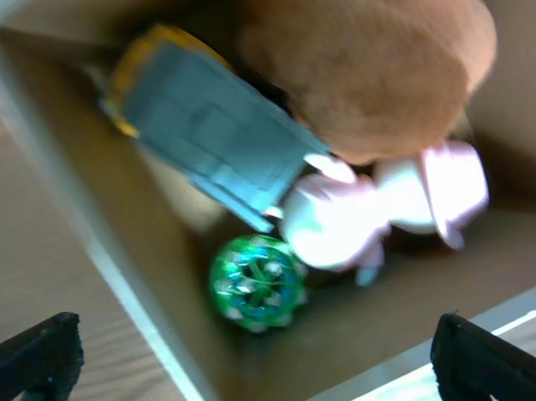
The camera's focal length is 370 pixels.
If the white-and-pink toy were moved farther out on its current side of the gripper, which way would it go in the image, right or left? right
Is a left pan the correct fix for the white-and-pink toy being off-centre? no
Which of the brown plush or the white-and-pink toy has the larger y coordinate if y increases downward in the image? the white-and-pink toy
